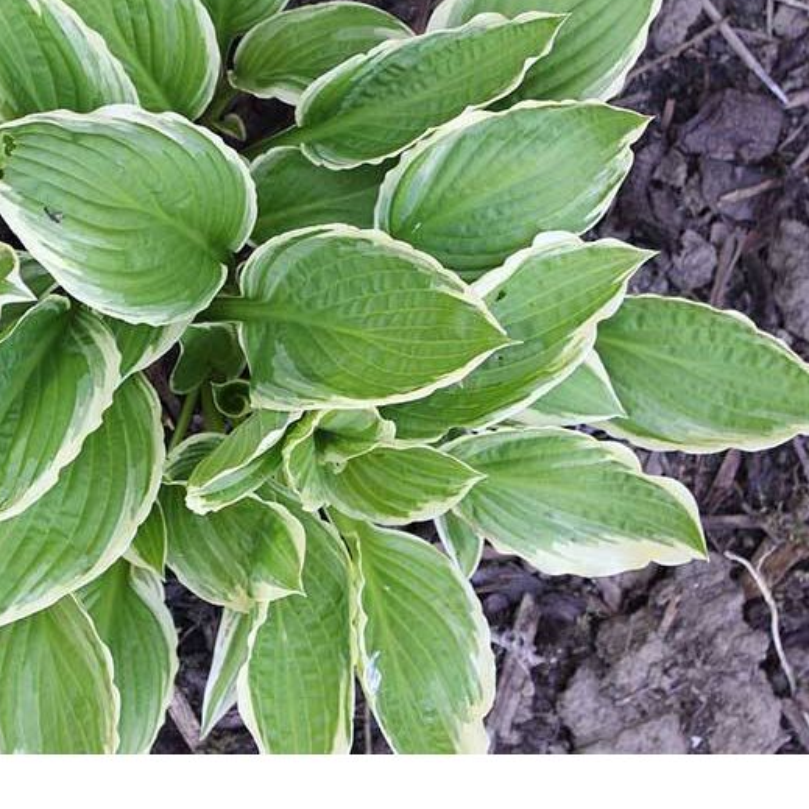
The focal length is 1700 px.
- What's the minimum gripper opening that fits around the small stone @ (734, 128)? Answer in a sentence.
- The true width of the small stone @ (734, 128) is 39mm.
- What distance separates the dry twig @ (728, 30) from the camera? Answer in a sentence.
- The distance from the camera to the dry twig @ (728, 30) is 879mm.
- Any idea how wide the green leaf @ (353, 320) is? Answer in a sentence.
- The green leaf @ (353, 320) is roughly 70mm across.
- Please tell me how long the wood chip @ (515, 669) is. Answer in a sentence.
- Based on the photo, the length of the wood chip @ (515, 669) is estimated at 77mm.
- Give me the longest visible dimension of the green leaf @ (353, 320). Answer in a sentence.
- The actual length of the green leaf @ (353, 320) is close to 119mm.
